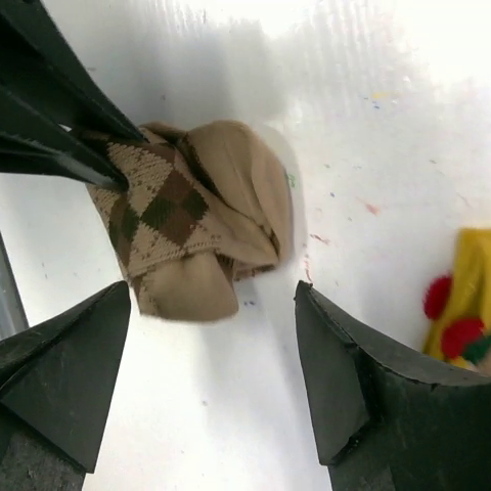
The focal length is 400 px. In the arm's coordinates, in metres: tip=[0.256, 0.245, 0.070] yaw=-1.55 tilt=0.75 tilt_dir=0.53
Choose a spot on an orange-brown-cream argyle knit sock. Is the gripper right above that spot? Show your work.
Orange-brown-cream argyle knit sock: pixel (199, 222)
Where the gripper would land: (220, 286)
Gap right in the image ~ -0.010 m
Gap up in the image ~ 0.024 m
Image right, in the arm's axes = (cos(yaw), sin(yaw)) = (cos(-1.55), sin(-1.55)) = (0.021, -1.000)
Image up, in the arm's axes = (-sin(yaw), cos(yaw)) = (1.000, 0.021)
Move = gap right * image right + gap up * image up = -0.010 * (0.021, -1.000) + 0.024 * (1.000, 0.021) = (0.024, 0.011) m
Goal = tip + move = (0.256, 0.245) + (0.024, 0.011) = (0.280, 0.256) m
Length of the move = sqrt(0.024**2 + 0.011**2) = 0.026 m
Lined up (within 0.02 m)? 0.026 >= 0.02, so no
